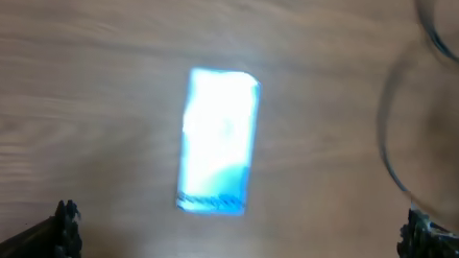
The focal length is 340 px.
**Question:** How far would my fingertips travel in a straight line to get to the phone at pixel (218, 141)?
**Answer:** approx. 29.6 cm

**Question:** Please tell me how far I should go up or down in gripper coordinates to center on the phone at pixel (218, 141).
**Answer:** down 13.0 cm

